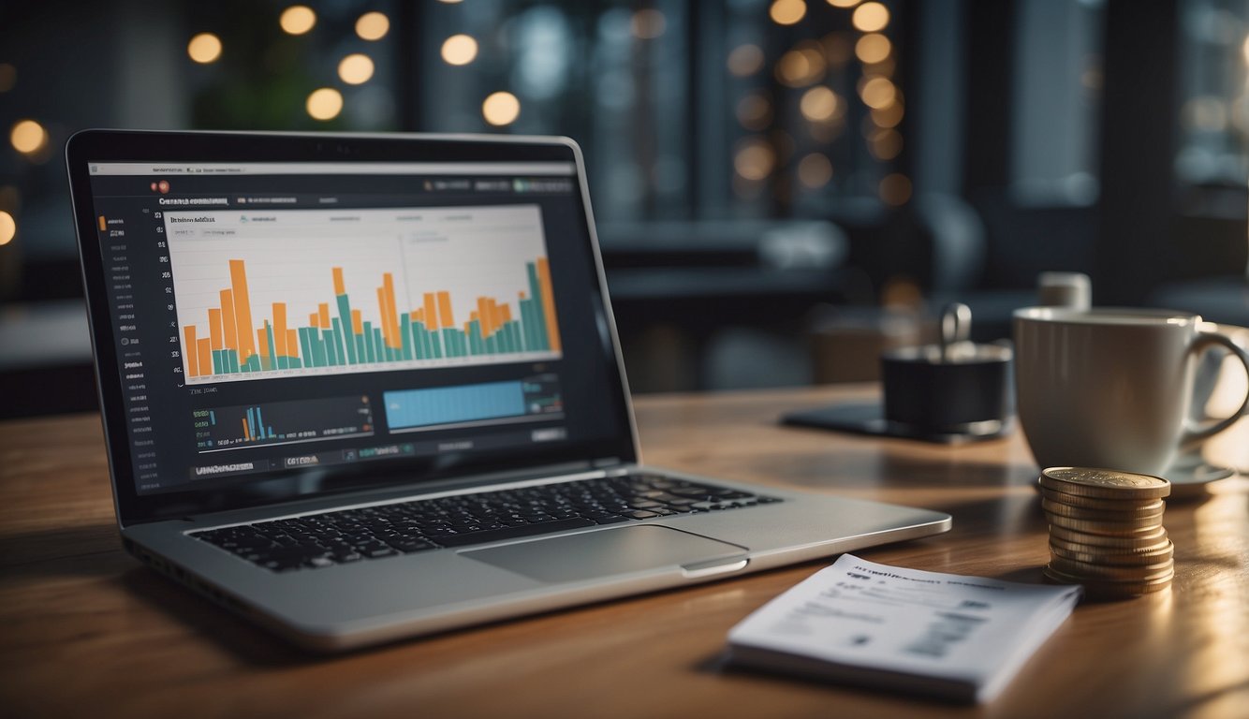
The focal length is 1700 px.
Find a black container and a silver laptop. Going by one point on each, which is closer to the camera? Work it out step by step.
Black container: pixel (948, 388), depth ≈ 100.8 cm
Silver laptop: pixel (391, 388), depth ≈ 82.7 cm
Comparison: 82.7 < 100.8
Answer: silver laptop
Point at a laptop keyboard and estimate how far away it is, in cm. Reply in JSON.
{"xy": [466, 520], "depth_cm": 73.9}
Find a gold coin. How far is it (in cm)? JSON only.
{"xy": [1104, 483], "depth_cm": 68.6}
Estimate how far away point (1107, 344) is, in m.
0.82
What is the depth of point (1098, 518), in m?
0.68
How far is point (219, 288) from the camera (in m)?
0.79
